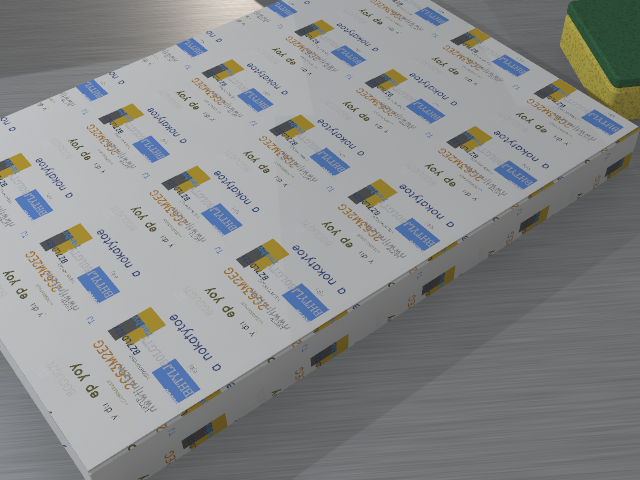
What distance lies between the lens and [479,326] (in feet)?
1.041

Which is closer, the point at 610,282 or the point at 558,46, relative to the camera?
the point at 610,282

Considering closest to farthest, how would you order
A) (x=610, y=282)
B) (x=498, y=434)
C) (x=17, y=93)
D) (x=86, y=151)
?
(x=498, y=434), (x=610, y=282), (x=86, y=151), (x=17, y=93)

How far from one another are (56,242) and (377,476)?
0.464 feet

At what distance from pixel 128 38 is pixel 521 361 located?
26.1 centimetres

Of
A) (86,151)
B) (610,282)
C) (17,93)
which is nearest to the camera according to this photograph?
(610,282)

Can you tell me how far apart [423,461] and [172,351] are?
87mm

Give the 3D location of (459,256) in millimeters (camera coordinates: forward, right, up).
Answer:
(325, 51, -6)

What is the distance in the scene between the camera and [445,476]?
10.90 inches

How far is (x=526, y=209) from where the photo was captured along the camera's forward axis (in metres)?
0.338

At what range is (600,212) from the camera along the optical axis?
356mm

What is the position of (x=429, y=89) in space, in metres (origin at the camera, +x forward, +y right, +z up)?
(0.380, 0.047, 0.064)

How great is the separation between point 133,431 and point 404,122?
171 millimetres

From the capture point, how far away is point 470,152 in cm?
35.2

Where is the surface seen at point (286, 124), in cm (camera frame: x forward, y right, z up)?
(36.5, -1.4, 4.8)

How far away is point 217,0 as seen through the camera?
0.471m

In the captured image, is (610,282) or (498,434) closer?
(498,434)

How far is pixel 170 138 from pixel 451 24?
0.480 ft

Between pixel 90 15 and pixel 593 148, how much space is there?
0.872ft

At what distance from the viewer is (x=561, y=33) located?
17.50 inches

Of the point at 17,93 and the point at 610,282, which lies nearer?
the point at 610,282

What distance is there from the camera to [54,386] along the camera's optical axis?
277 millimetres

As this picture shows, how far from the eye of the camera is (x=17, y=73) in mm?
428
